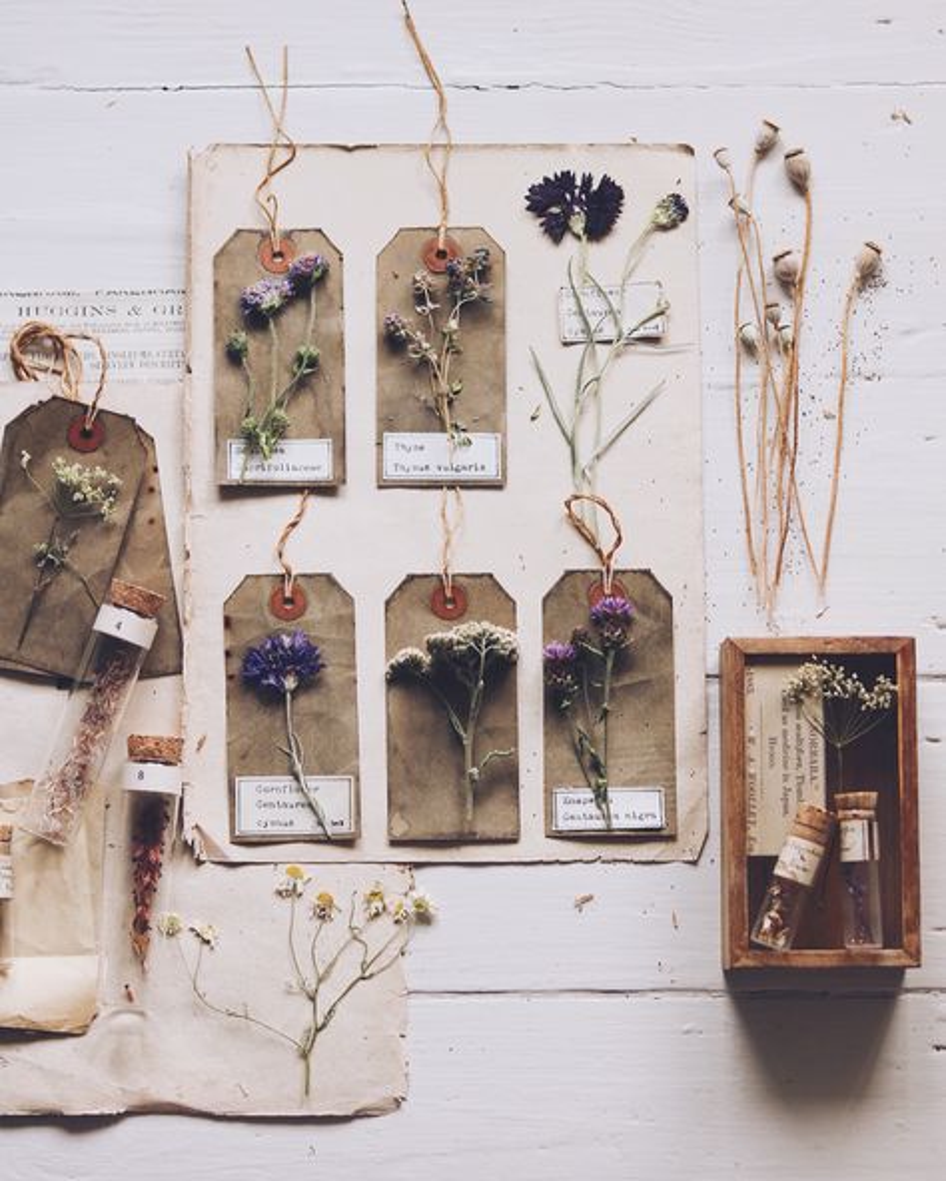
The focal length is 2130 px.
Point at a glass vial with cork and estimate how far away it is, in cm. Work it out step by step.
Position in the image: (92, 711)
Opposite edges: (42, 838), (140, 587)
Span in pixels = √((140 - 42)² + (838 - 587)²) = 269 px
Real span ≈ 11.9 cm
Distance from the camera = focal length · real span / span in pixels = 2130 · 11.9 / 269 = 94.2 cm
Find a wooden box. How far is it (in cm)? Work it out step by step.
Position in the image: (861, 773)
Opposite edges: (825, 641), (825, 964)
Span in pixels = 964 - 641 = 323 px
Real span ≈ 13.9 cm
Distance from the camera = focal length · real span / span in pixels = 2130 · 13.9 / 323 = 91.7 cm
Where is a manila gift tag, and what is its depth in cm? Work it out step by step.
Position in the image: (292, 711)
Opposite edges: (294, 579), (294, 840)
Span in pixels = 840 - 579 = 261 px
Real span ≈ 11.6 cm
Distance from the camera = focal length · real span / span in pixels = 2130 · 11.6 / 261 = 94.7 cm
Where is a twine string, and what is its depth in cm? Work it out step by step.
Position in the image: (274, 146)
Opposite edges: (274, 254), (284, 46)
Span in pixels = √((284 - 274)² + (254 - 46)²) = 208 px
Real span ≈ 9.4 cm
Distance from the camera = focal length · real span / span in pixels = 2130 · 9.4 / 208 = 96.3 cm
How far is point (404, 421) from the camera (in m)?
0.957
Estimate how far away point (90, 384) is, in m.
0.966
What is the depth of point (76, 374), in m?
0.965
